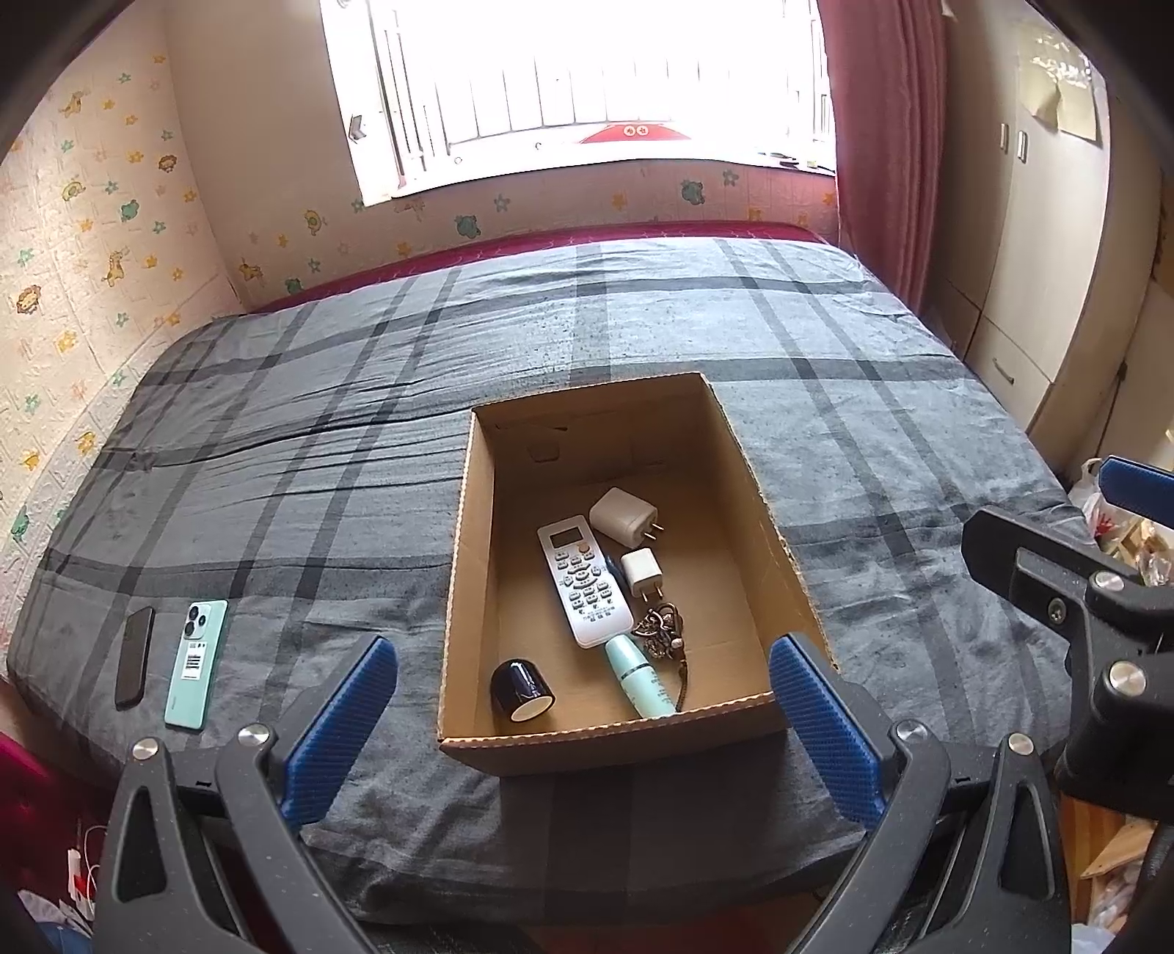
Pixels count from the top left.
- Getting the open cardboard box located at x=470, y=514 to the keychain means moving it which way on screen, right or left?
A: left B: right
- B
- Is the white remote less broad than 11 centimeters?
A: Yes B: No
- A
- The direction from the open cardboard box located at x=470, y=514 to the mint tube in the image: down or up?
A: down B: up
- A
